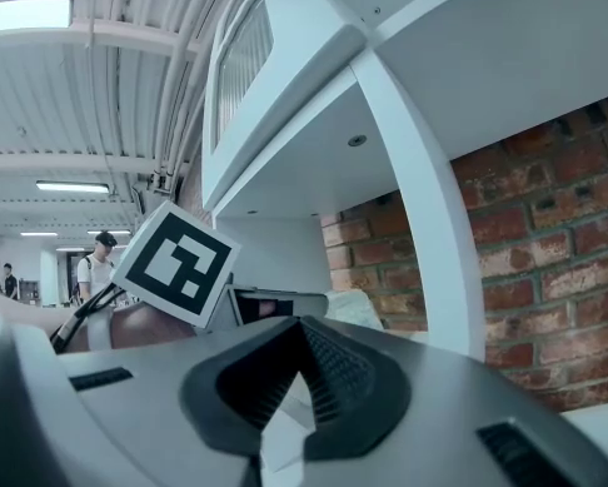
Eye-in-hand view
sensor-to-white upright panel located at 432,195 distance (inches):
2.3
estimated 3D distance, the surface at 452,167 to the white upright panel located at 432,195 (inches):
13.2
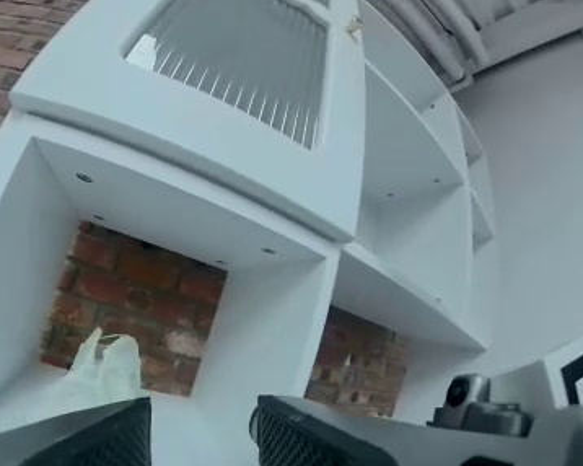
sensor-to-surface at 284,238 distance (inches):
8.5
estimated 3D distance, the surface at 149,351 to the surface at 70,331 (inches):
6.1
